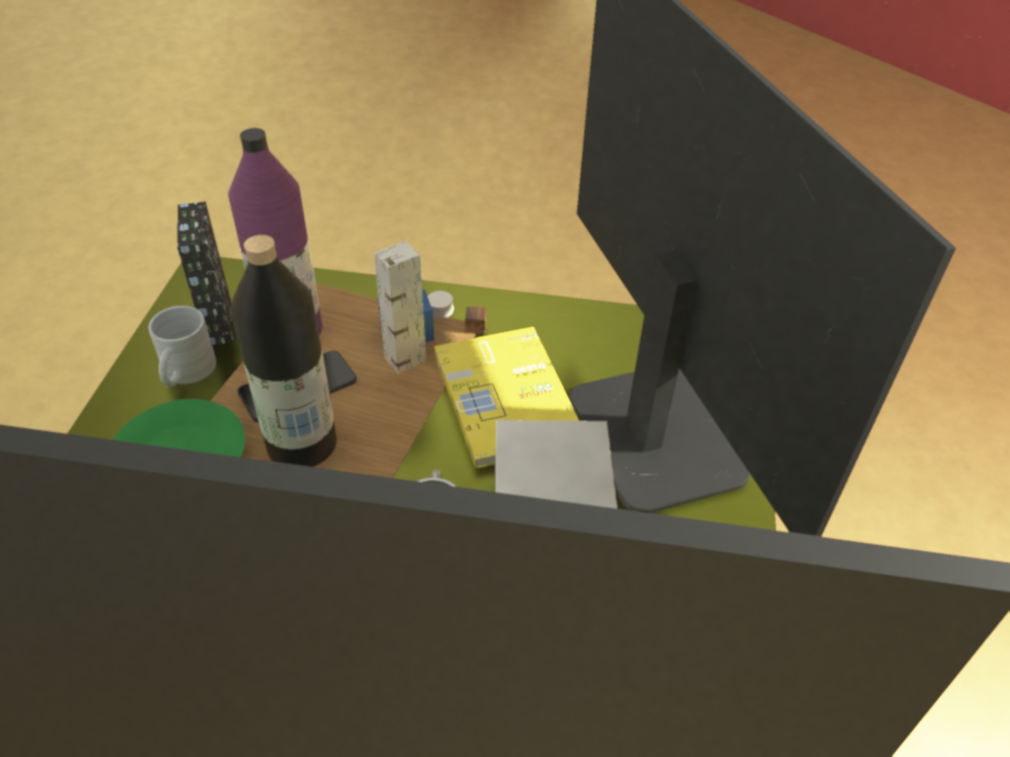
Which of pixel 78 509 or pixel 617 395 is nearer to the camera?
pixel 78 509

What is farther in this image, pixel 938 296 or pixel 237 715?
pixel 938 296

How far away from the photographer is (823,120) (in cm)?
328.7

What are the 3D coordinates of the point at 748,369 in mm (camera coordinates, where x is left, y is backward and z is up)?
(-240, -886, 9)

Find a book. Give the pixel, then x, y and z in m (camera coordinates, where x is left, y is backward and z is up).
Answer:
[500, 386], at (0.006, -1.190, -0.011)

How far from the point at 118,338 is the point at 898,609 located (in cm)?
226.6

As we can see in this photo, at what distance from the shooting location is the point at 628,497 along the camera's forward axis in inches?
42.40

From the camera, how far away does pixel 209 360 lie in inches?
47.71

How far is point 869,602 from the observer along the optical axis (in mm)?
521

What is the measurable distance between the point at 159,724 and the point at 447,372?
21.94 inches

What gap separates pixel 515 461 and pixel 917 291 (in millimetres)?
495

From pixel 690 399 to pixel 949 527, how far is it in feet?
3.776

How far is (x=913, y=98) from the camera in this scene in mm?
3423

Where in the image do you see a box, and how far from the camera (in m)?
[400, 306], 1.152 m

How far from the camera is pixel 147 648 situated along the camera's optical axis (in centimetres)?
71.4

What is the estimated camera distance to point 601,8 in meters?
1.031

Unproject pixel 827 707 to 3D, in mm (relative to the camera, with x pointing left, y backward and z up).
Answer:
(-220, -613, -224)

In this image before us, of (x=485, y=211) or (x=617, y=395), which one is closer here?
(x=617, y=395)

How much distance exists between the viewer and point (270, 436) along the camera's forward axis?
42.22 inches
